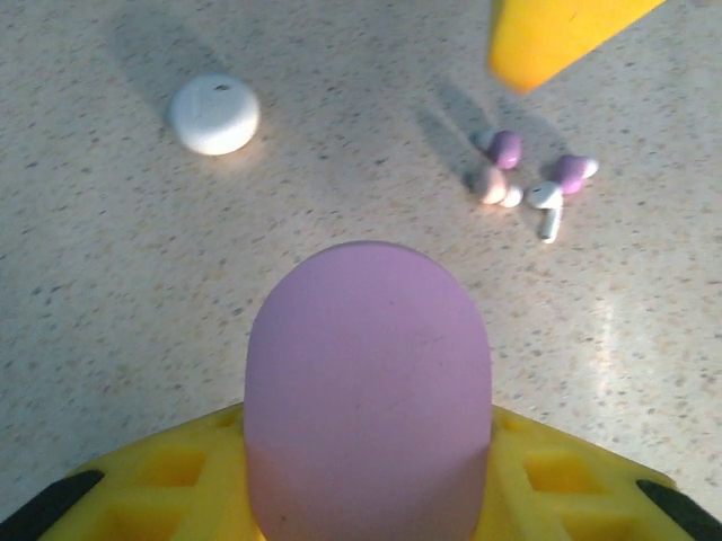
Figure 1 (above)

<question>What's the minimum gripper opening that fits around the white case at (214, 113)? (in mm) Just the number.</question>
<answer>47</answer>
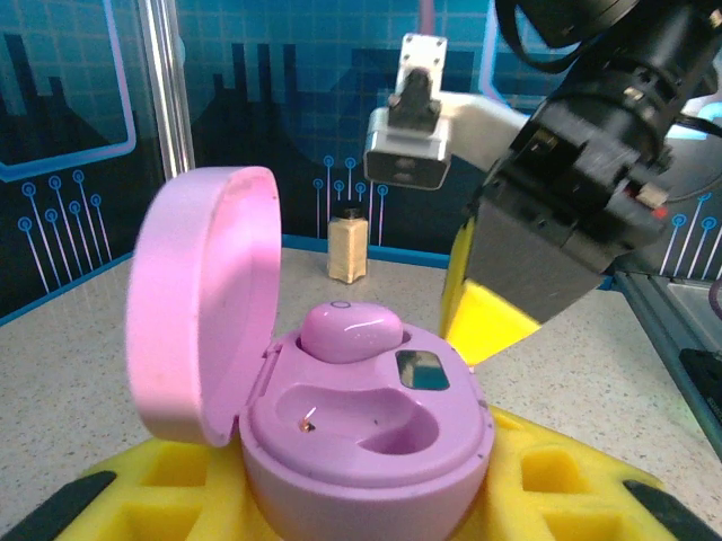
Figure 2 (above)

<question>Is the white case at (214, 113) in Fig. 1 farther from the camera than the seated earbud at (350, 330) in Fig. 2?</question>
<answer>Yes.</answer>
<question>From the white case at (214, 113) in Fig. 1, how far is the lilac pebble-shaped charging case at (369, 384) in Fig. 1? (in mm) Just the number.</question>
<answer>212</answer>
